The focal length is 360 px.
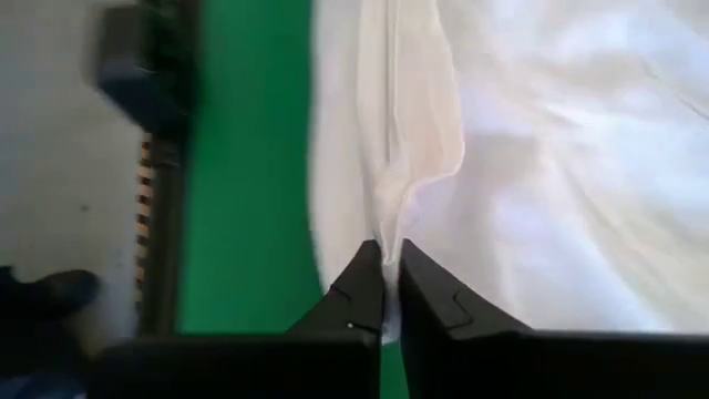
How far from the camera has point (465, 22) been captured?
0.728ft

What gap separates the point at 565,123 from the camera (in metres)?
0.205

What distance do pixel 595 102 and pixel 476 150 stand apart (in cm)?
8.3

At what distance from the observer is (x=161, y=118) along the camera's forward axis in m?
0.199

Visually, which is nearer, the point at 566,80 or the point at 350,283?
the point at 350,283

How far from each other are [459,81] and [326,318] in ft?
0.605

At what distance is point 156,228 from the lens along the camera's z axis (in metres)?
0.196

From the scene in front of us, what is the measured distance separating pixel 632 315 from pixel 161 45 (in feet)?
0.899

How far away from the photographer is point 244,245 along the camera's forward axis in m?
0.193

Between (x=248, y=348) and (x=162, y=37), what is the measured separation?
8.25 inches

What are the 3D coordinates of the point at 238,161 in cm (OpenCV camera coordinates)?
(-6.8, -2.3, 21.0)

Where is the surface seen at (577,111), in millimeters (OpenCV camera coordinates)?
(131, -52, 208)

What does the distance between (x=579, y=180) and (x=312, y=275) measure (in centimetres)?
15.3

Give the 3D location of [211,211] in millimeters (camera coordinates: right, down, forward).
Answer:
(-80, 6, 200)

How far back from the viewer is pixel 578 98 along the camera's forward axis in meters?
0.211

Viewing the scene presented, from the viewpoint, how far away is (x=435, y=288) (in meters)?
0.073

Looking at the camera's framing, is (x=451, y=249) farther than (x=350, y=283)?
Yes

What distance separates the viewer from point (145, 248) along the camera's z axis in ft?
0.633

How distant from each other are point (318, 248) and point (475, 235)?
0.082 metres

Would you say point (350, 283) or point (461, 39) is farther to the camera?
point (461, 39)

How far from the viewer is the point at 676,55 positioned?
219 mm
